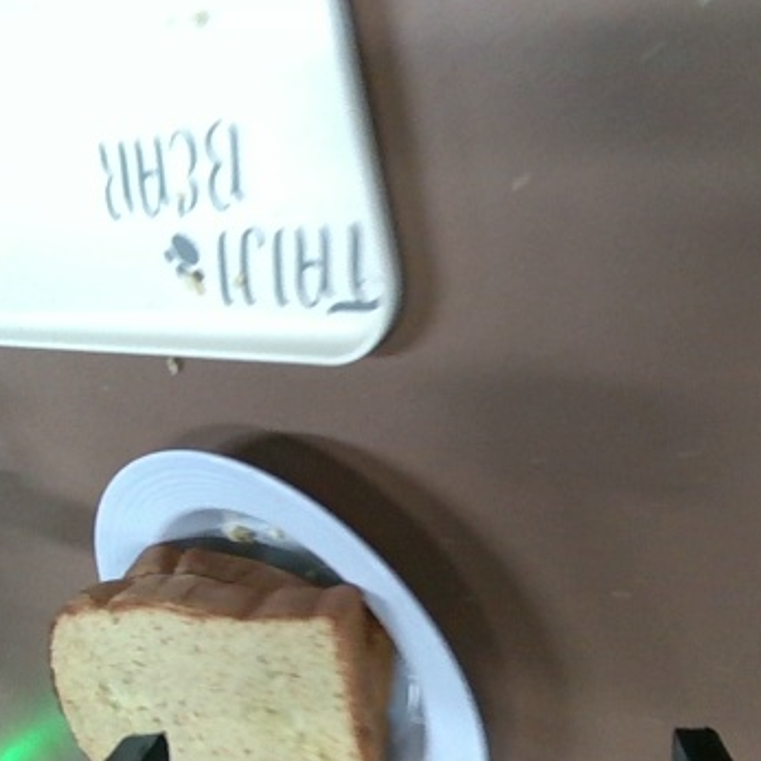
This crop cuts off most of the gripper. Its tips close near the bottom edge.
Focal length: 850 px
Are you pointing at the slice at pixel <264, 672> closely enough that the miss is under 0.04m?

No.

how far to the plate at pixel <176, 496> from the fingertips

23.9cm.

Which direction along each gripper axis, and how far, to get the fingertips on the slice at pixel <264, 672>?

Left: 7.3cm; down: 5.3cm; forward: 16.5cm.

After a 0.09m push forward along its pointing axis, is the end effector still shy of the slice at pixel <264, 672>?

Yes.

